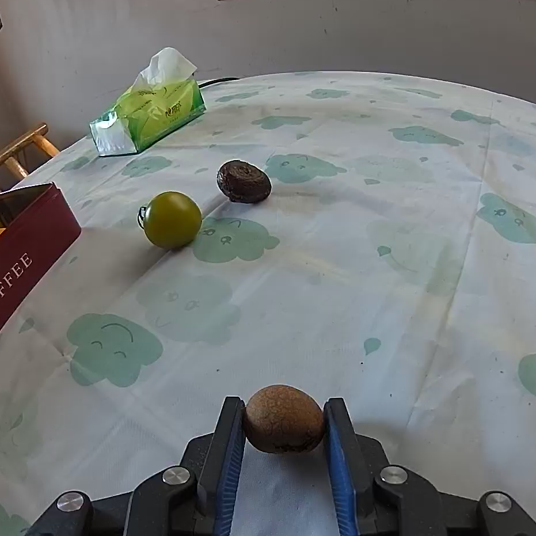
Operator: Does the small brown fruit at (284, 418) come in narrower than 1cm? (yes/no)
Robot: no
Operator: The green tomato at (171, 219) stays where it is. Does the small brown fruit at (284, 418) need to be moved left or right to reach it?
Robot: left
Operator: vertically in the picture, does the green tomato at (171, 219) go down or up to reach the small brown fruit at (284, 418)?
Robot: down
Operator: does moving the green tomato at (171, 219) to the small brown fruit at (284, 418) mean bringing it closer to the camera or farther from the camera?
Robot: closer
